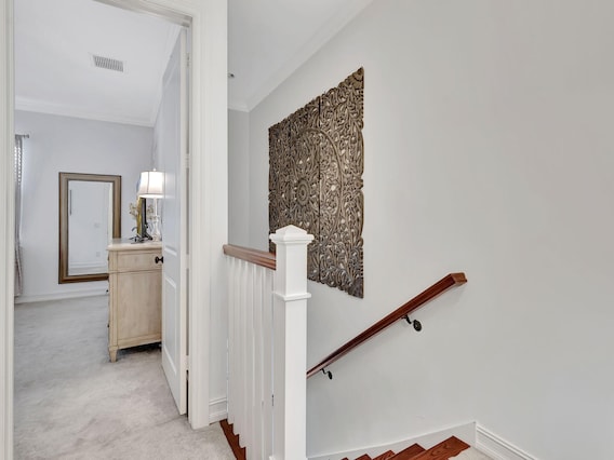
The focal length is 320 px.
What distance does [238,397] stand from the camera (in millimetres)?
1597

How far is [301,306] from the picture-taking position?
1.17m

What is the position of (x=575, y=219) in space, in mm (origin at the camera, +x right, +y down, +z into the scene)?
(1014, -39, 1197)

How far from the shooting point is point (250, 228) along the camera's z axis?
4.14 meters

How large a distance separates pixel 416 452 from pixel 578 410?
79 centimetres

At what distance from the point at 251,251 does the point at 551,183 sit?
128cm

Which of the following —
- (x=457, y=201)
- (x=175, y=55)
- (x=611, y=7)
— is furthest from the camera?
(x=175, y=55)

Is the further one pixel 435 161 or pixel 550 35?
pixel 435 161

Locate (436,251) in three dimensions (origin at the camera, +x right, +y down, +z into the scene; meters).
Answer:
(0.69, 0.11, 1.72)

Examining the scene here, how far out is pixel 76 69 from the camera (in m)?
3.56

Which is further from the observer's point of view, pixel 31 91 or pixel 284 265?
pixel 31 91

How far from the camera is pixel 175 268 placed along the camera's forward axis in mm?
2020

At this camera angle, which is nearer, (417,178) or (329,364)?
(417,178)

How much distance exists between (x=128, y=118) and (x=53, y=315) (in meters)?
3.04

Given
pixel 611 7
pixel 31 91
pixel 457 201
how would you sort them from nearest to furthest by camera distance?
pixel 611 7, pixel 457 201, pixel 31 91

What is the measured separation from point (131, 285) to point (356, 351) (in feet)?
6.32

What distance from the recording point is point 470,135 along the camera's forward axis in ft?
5.11

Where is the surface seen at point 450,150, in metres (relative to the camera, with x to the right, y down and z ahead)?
(0.74, -0.41, 1.65)

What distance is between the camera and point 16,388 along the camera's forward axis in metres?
2.25

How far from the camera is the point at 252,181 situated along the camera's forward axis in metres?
4.08

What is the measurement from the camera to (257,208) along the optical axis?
3.94 m

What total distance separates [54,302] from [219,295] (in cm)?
423

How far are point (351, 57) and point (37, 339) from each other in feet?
12.7
